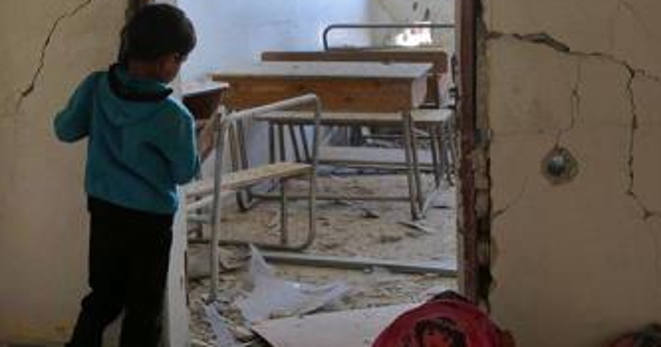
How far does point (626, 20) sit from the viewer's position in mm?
2213

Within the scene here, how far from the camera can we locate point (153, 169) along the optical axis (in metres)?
2.49

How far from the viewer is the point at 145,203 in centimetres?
251

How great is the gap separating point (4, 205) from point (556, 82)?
160cm

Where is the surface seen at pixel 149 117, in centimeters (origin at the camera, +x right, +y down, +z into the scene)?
(-44, -14, 243)

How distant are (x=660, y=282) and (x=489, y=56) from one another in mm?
681

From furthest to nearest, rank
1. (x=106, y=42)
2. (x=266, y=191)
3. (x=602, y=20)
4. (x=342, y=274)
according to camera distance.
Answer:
(x=266, y=191) → (x=342, y=274) → (x=106, y=42) → (x=602, y=20)

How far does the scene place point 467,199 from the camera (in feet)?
7.93

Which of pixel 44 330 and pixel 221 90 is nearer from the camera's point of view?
pixel 44 330

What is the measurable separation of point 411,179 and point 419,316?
2.57 meters

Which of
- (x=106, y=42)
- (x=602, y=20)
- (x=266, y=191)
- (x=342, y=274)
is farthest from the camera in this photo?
(x=266, y=191)

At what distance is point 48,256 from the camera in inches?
112

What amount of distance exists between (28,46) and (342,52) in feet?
11.1

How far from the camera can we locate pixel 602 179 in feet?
7.55

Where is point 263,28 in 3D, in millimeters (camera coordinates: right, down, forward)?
(-410, -886, 6032)

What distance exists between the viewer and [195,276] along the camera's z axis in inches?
151

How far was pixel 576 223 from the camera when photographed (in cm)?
234

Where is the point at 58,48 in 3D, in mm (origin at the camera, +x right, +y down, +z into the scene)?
(-735, -340, 2720)

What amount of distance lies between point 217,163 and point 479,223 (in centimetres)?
149

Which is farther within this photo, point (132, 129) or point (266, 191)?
point (266, 191)

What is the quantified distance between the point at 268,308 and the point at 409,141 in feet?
4.94

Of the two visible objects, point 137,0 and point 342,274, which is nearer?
point 137,0

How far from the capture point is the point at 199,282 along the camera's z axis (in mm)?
3782
